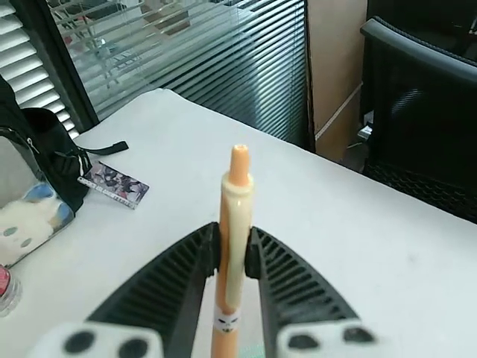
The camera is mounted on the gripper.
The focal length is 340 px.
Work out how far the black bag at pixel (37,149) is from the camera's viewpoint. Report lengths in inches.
17.6 inches.
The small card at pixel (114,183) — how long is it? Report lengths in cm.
9.1 centimeters.
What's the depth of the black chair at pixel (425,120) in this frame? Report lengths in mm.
561 millimeters.
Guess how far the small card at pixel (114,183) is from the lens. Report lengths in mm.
539 millimeters.
